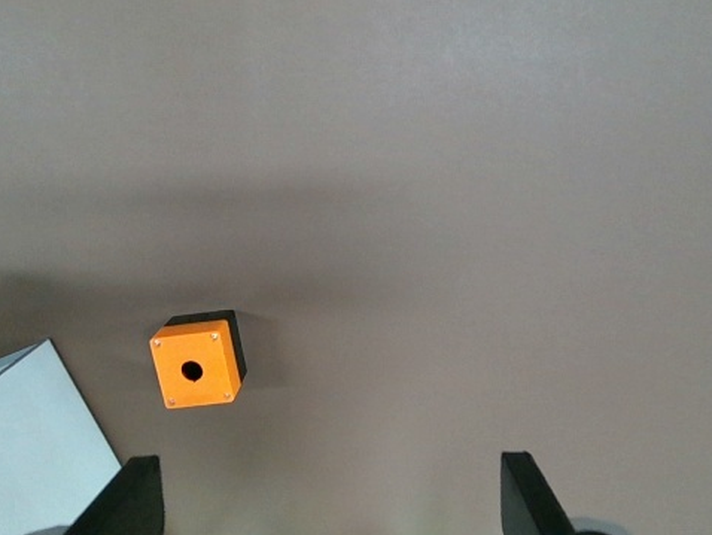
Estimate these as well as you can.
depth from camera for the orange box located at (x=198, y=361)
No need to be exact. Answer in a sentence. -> Its depth is about 58 centimetres.
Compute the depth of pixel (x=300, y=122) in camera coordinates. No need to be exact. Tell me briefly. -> Somewhere near 57 centimetres.
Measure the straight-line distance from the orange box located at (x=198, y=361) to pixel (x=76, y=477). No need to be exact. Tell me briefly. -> About 19 centimetres.
